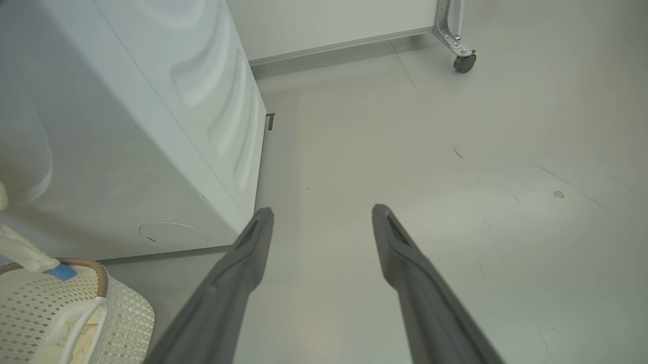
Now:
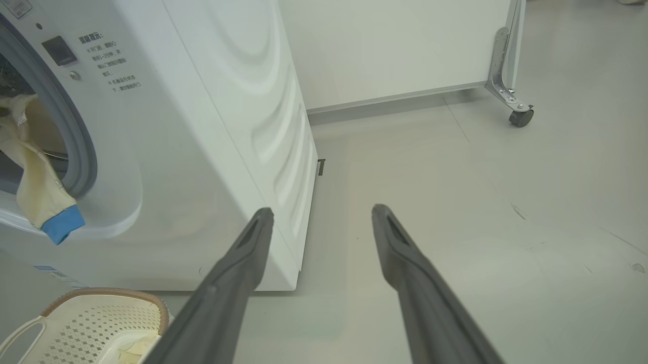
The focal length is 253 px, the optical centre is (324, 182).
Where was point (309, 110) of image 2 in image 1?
[252, 60]
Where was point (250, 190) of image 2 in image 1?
[176, 136]
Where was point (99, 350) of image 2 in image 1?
[46, 326]
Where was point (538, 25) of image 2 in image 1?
out of view
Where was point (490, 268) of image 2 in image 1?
[431, 204]
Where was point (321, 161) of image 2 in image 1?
[270, 115]
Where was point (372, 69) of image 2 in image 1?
[318, 12]
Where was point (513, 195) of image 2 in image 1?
[453, 137]
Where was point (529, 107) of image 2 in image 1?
[472, 52]
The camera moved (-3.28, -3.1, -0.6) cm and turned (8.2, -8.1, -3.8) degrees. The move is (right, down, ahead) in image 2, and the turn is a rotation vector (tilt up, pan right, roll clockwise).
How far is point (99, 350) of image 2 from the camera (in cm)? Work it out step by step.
Match in image 1: (46, 326)
Lens distortion: too large to triangulate
Estimated depth ≈ 47.4 cm
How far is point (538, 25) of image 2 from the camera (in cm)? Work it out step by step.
Match in image 1: out of view, so can't triangulate
Estimated depth ≈ 128.9 cm
